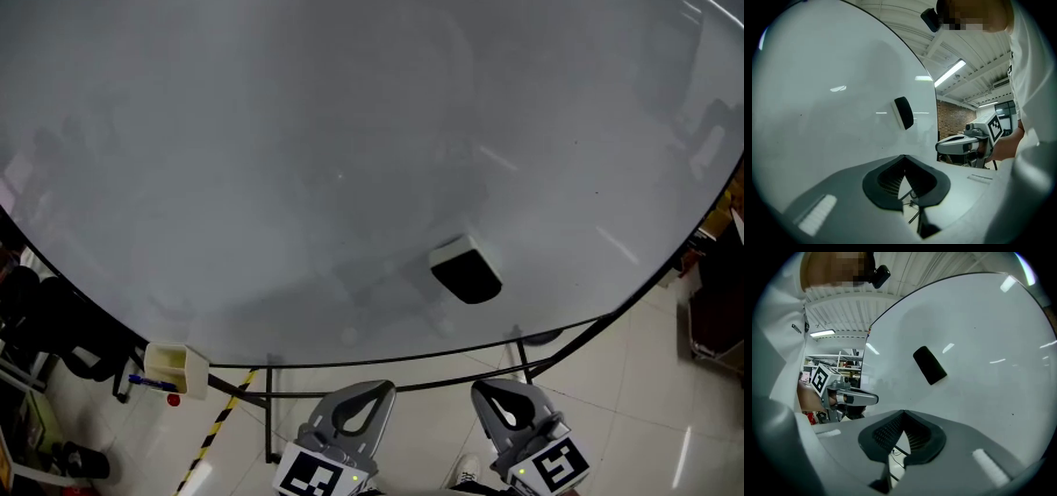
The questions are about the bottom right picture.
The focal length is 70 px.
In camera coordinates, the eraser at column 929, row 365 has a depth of 23 centimetres.
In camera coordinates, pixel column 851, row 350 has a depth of 346 centimetres.
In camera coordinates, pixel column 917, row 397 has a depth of 24 centimetres.
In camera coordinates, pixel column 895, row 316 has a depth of 39 centimetres.
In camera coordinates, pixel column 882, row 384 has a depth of 37 centimetres.
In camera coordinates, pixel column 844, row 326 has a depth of 221 centimetres.
